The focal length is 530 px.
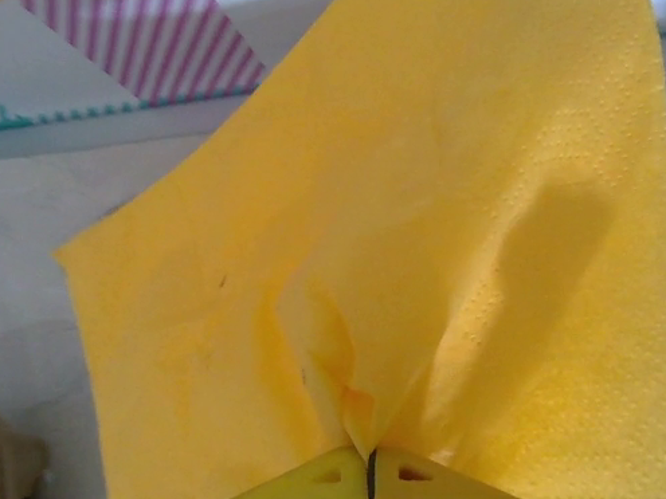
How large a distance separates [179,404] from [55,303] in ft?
0.534

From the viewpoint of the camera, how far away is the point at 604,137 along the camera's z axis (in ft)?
0.375

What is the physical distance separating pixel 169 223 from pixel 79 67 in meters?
0.151

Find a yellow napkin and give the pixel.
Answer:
[477, 197]

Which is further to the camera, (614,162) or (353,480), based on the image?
(614,162)

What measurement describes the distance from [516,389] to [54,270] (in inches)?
10.98

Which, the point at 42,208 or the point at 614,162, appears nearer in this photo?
the point at 614,162

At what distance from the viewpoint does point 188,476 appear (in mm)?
169

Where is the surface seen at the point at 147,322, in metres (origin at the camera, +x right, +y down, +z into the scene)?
(-0.066, 0.026, 0.192)

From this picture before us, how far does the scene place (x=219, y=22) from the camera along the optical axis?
0.837 feet

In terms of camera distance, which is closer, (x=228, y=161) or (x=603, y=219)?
(x=603, y=219)

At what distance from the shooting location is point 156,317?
190 millimetres

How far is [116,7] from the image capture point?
24.8 centimetres

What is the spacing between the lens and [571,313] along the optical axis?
0.114 metres

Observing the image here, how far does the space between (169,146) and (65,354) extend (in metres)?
0.128

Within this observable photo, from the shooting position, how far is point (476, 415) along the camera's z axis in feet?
0.350

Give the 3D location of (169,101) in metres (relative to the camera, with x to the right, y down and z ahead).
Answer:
(-0.096, -0.088, 0.324)

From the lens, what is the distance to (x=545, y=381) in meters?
0.112
